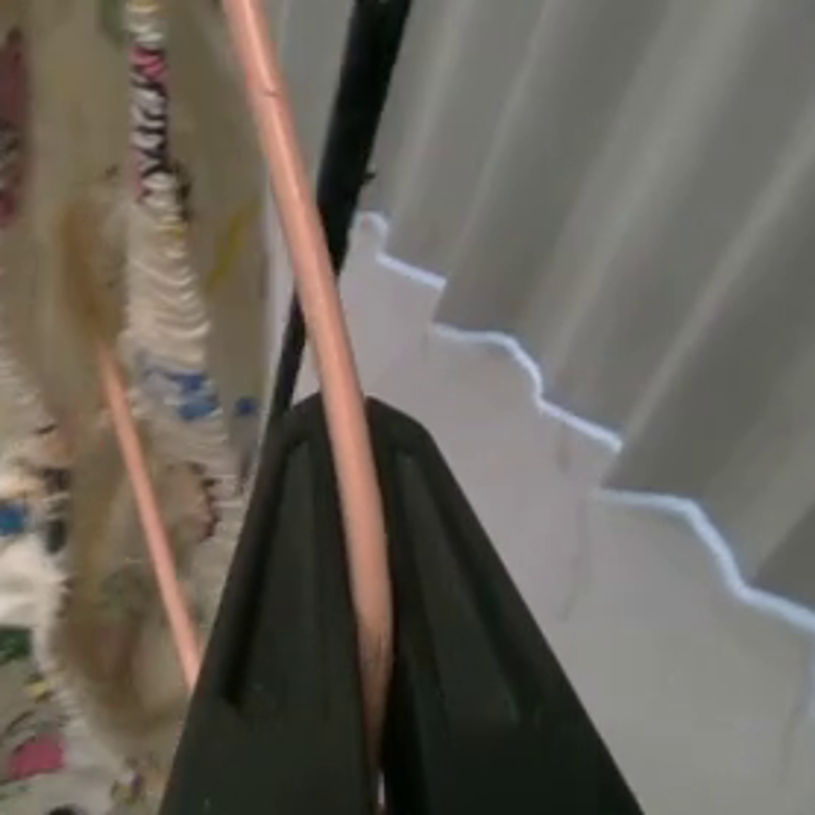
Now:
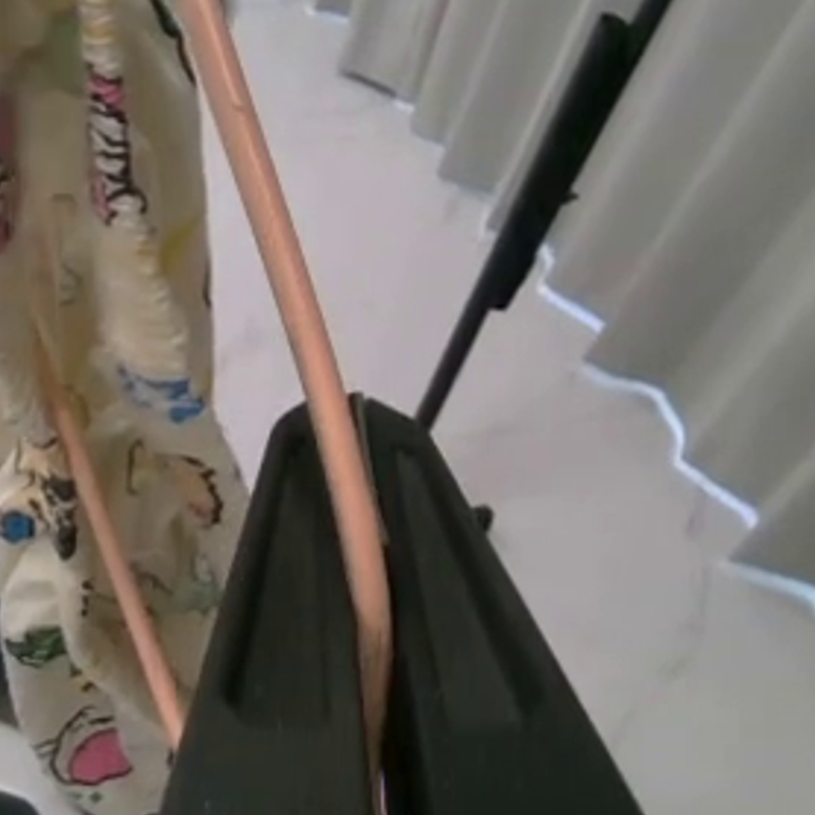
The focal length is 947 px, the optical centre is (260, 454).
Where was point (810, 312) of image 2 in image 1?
[629, 239]
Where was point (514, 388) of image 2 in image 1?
[371, 361]
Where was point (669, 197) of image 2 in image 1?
[482, 150]
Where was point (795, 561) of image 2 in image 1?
[662, 478]
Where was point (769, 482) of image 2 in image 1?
[625, 409]
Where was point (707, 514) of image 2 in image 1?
[574, 447]
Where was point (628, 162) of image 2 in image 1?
[437, 122]
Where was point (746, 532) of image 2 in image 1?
[612, 458]
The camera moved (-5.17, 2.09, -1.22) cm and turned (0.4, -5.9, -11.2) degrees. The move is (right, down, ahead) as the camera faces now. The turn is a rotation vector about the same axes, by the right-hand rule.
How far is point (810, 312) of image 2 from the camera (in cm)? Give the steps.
Same point in image 1: (629, 239)
Lens distortion: too large to triangulate
Depth by eye ~ 129.3 cm
